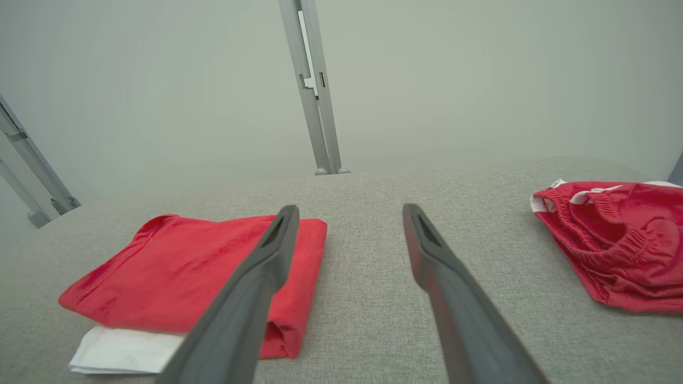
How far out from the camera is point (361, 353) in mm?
192

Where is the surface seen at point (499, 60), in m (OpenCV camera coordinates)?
(0.357, -0.294, 0.584)

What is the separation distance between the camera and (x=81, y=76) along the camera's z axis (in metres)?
0.715

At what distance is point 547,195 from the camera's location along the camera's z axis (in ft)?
0.850

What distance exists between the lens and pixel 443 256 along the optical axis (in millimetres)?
82

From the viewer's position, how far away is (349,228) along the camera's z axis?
312 millimetres

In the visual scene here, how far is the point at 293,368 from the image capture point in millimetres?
191

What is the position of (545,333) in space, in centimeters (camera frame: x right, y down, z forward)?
(14.8, 10.4, 18.4)

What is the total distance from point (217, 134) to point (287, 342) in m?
0.715

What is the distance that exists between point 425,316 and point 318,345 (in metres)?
0.087

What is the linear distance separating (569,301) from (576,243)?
5.6 centimetres

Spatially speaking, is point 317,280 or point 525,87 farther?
point 525,87

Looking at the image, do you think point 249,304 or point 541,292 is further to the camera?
point 541,292

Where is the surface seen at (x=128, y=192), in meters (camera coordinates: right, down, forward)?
(-0.756, 0.008, 0.917)

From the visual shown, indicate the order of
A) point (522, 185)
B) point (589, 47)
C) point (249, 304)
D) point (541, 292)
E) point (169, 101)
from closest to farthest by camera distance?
point (249, 304), point (541, 292), point (522, 185), point (589, 47), point (169, 101)

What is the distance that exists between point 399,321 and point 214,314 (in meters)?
0.181

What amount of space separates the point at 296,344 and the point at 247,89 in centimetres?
66.3

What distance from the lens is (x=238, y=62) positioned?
65.8 cm

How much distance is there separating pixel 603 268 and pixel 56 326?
19.96 inches

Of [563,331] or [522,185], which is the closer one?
[563,331]

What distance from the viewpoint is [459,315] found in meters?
0.066

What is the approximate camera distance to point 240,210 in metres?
0.388

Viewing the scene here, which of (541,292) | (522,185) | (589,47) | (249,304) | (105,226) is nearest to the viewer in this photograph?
(249,304)
